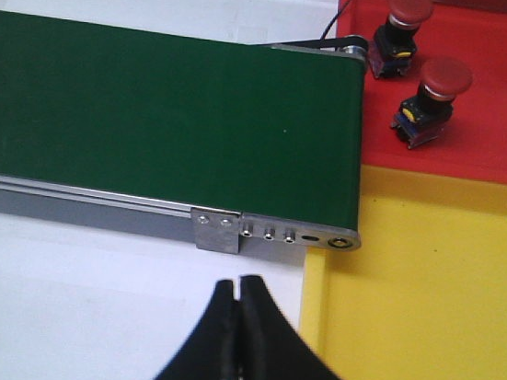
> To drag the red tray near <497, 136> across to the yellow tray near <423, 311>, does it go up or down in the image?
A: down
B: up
A
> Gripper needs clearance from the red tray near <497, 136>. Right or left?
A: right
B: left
B
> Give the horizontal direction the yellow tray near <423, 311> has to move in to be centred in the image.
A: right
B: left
B
